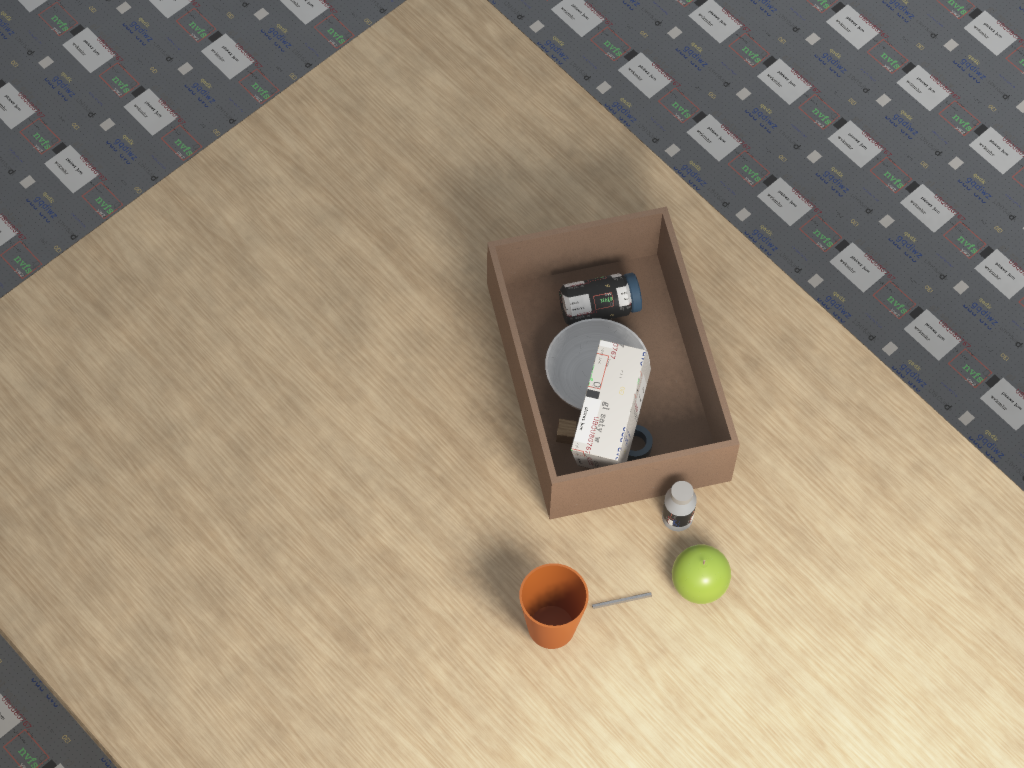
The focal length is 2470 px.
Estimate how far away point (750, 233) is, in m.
4.455
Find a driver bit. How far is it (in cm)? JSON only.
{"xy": [621, 600], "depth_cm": 334.3}
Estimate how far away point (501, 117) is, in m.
3.692
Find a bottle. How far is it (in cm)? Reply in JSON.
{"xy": [679, 506], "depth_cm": 333.4}
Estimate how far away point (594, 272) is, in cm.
357.2
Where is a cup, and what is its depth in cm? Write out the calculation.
Pixel: (553, 604)
Opposite edges: (545, 564), (567, 642)
Apparent span = √((567 - 545)² + (642 - 564)²) = 81 px
Physical span ≈ 10.8 cm
Distance from the camera = focal length · physical span / apparent span = 2470 · 10.8 / 81 = 329.3 cm
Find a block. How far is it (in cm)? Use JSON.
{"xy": [566, 431], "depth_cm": 343.0}
